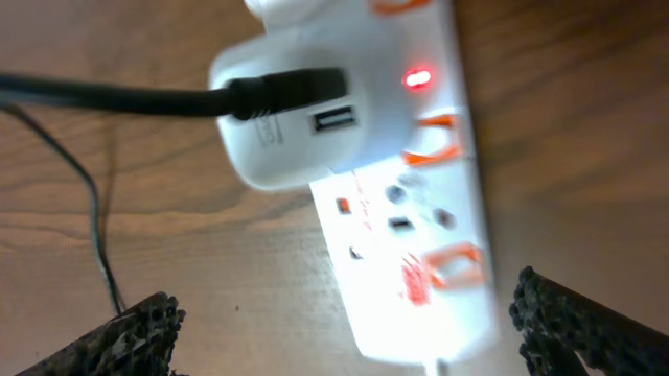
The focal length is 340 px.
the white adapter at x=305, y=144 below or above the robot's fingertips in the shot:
above
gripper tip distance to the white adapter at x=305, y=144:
49 millimetres
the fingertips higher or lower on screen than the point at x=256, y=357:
higher
